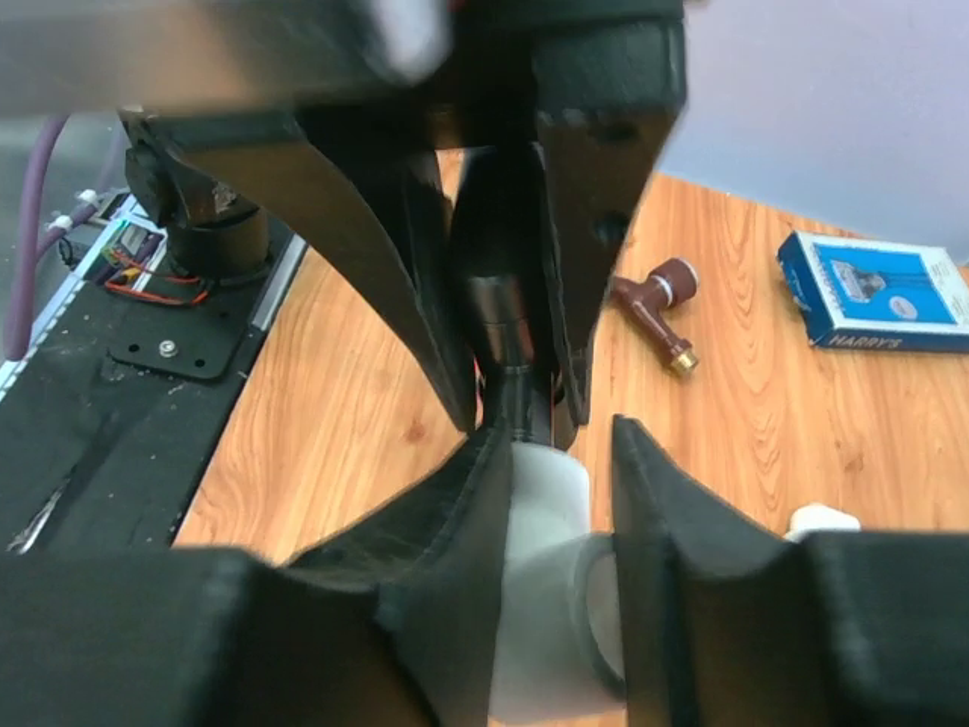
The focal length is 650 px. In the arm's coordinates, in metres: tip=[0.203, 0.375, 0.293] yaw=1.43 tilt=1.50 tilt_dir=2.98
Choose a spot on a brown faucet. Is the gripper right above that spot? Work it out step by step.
Brown faucet: at (668, 288)
Where the gripper would land: (530, 446)
Error right in the picture ≈ 0.170 m
Error up in the picture ≈ 0.291 m
Picture right, in the arm's axes = (cos(yaw), sin(yaw)) = (cos(1.43), sin(1.43)) = (0.140, 0.990)
Picture up, in the arm's axes = (-sin(yaw), cos(yaw)) = (-0.990, 0.140)
Move = error right × picture right + error up × picture up = 0.170 × (0.140, 0.990) + 0.291 × (-0.990, 0.140) = (-0.264, 0.209) m
Target = tip + move = (0.203, 0.375) + (-0.264, 0.209) = (-0.061, 0.584) m
Distance to move = √((-0.264)² + 0.209²) = 0.337 m
Lined up (within 0.02 m)? 0.337 ≥ 0.02, so no
